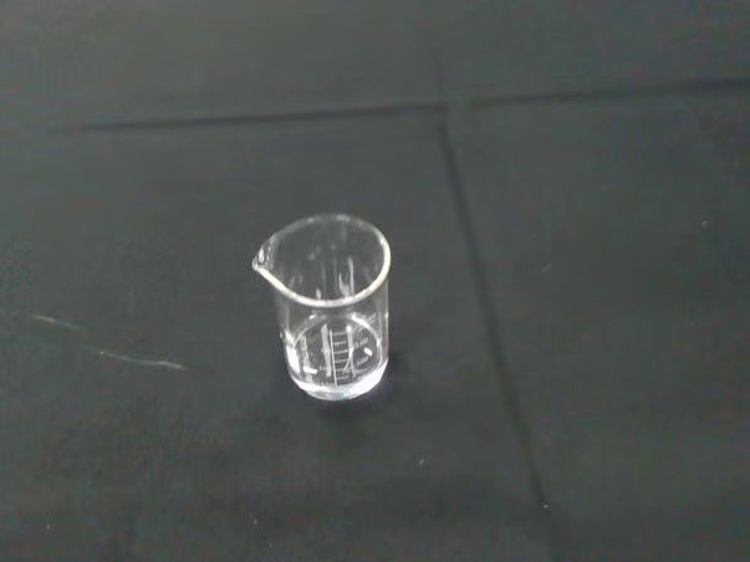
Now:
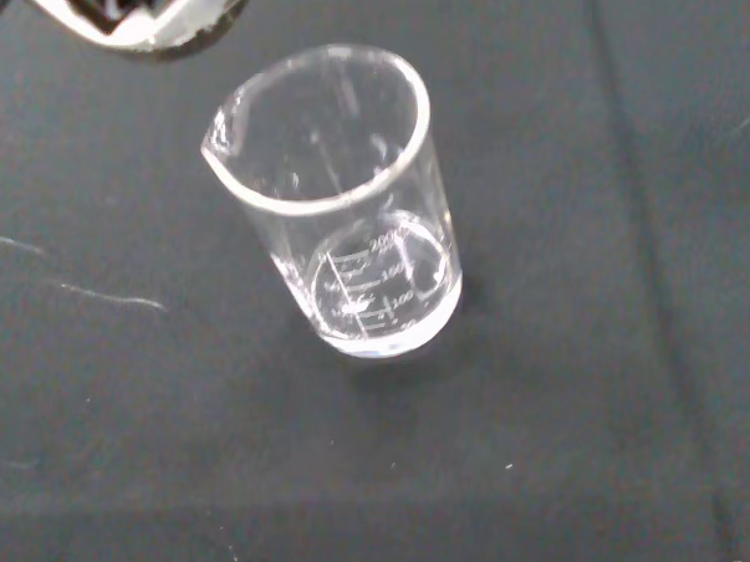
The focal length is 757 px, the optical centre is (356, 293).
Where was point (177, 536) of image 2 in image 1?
[212, 511]
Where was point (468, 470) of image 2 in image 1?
[398, 464]
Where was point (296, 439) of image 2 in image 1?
[288, 450]
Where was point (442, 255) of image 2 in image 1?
[377, 339]
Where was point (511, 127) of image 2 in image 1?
[411, 262]
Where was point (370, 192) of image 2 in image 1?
[355, 299]
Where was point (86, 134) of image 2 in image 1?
[104, 245]
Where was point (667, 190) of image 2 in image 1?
[504, 306]
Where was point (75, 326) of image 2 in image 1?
[116, 379]
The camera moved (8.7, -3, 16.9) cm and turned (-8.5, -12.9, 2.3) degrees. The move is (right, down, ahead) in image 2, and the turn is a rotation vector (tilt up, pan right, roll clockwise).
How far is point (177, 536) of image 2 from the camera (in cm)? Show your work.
In image 1: (212, 511)
Lens distortion: small
Corrected for the turn = (212, 511) rotated by (8.5, 12.9, -2.3) degrees = (392, 393)
Shift in x = 392 - 177 = 215 px
Pixels from centre = 392 - 356 = 36 px
Depth = (focal length * move right - pixels from centre * move ahead) / shift = (757 * 8.7 - 36 * 16.9) / 215 = (6585.9 - 608.4) / 215 = 5977.5 / 215 = 27.8 cm
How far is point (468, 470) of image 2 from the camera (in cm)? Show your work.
In image 1: (398, 464)
Lens distortion: small
Corrected for the turn = (398, 464) rotated by (8.5, 12.9, -2.3) degrees = (576, 348)
Shift in y = 348 - 470 = -122 px
Pixels from centre = 348 - 293 = 55 px
Depth = (focal length * move down - pixels from centre * move ahead) / shift = (757 * (-3) - 55 * 16.9) / (-122) = (-2271 - 929.5) / (-122) = -3200.5 / (-122) = 26.2 cm
